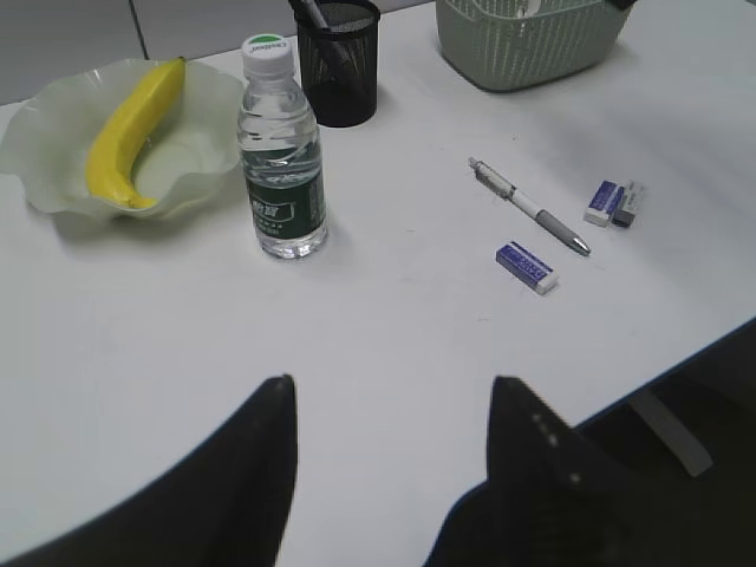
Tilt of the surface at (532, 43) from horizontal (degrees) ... 85
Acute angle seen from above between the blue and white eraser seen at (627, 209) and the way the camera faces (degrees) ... 27
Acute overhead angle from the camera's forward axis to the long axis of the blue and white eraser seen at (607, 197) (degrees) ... 32
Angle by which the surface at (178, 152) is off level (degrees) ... 4
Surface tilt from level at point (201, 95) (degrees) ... 54
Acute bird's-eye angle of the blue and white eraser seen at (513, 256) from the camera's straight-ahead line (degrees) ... 39
